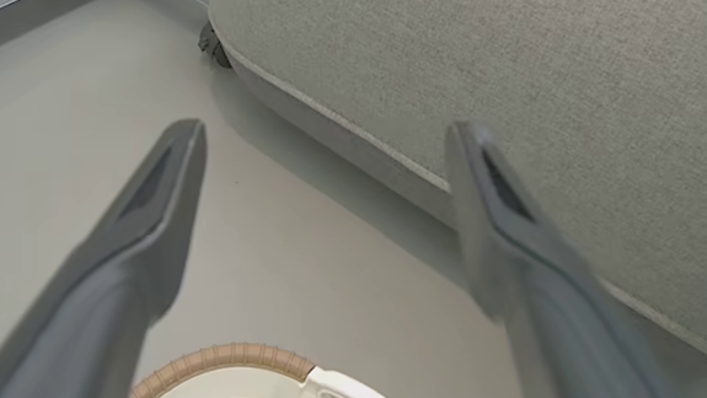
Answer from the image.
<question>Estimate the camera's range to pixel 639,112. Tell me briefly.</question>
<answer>It's roughly 0.342 meters from the lens.</answer>
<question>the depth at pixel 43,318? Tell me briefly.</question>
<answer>Its depth is about 0.068 meters.</answer>
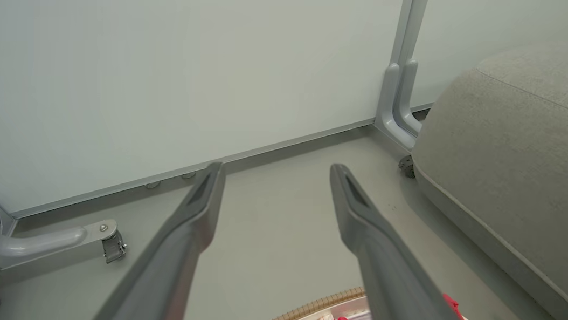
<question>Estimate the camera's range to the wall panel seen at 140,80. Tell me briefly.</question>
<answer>It's roughly 0.468 meters from the lens.</answer>
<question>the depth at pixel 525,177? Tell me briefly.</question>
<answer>Its depth is about 0.373 meters.</answer>
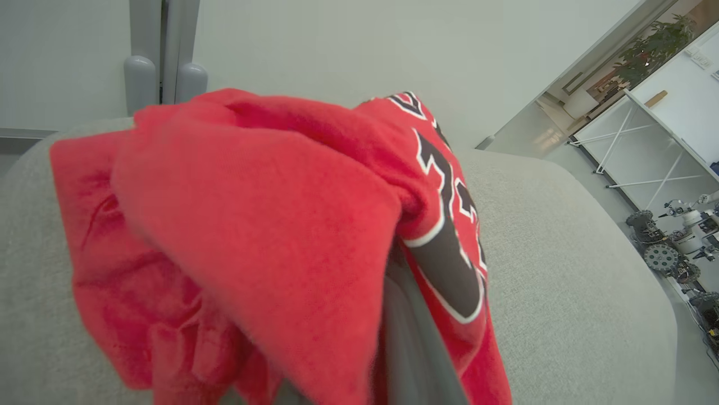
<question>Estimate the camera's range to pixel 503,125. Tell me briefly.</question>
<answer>It's roughly 0.971 meters from the lens.</answer>
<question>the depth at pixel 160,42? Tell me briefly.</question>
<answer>Its depth is about 0.380 meters.</answer>
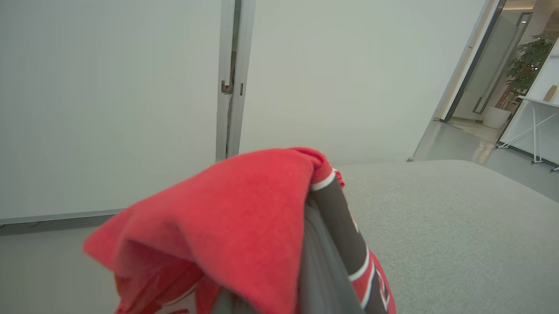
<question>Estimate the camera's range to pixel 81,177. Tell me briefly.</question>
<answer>It's roughly 0.589 meters from the lens.</answer>
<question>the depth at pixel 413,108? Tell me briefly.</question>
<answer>Its depth is about 0.977 meters.</answer>
